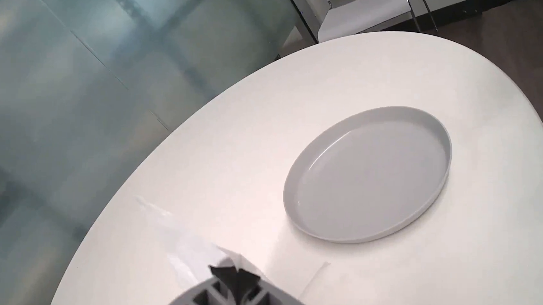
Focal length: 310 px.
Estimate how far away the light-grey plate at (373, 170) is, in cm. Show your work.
Actual size ≈ 18.1 cm
Edges: (292, 221), (445, 130)
Apparent size = √((445 − 292)² + (221 − 130)²) = 178 px
Depth = focal length × actual size / apparent size = 310 × 18.1 / 178 = 31.5 cm
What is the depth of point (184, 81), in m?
1.181
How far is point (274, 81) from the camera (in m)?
0.672
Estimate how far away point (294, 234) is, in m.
0.349
